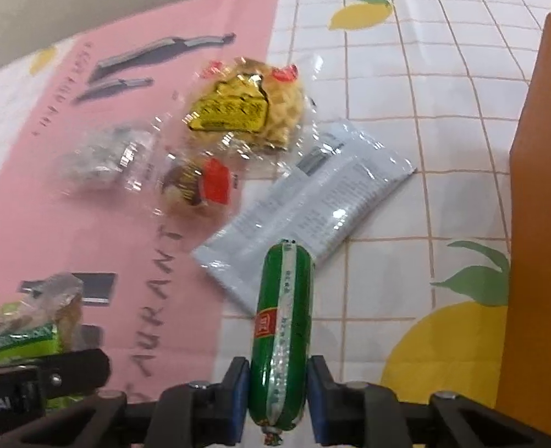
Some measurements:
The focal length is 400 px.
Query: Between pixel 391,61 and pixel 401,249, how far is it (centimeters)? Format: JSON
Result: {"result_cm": 17.2}
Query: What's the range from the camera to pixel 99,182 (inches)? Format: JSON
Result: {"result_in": 12.1}
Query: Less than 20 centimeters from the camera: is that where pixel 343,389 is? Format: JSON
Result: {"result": true}
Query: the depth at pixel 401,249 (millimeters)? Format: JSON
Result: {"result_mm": 231}
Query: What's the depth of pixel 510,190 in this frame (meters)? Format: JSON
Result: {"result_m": 0.233}
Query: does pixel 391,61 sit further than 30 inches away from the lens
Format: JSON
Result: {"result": false}
